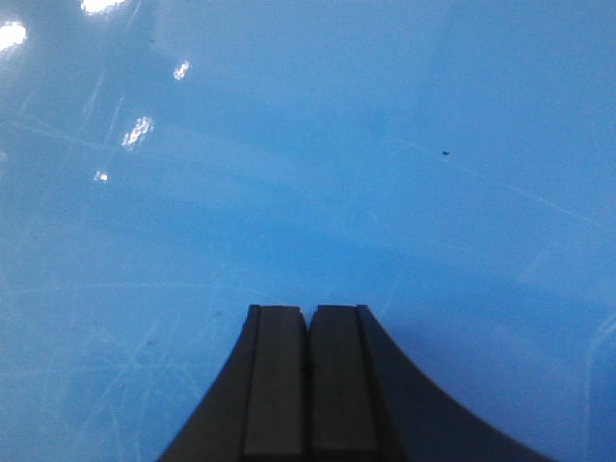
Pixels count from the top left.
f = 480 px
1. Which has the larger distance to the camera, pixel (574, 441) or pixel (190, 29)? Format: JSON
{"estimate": "pixel (190, 29)"}
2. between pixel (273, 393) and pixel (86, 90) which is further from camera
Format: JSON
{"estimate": "pixel (86, 90)"}
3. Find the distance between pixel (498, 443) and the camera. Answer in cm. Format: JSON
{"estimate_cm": 6.6}
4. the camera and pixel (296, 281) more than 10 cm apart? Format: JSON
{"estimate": true}
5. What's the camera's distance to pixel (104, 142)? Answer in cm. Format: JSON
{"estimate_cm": 16.3}
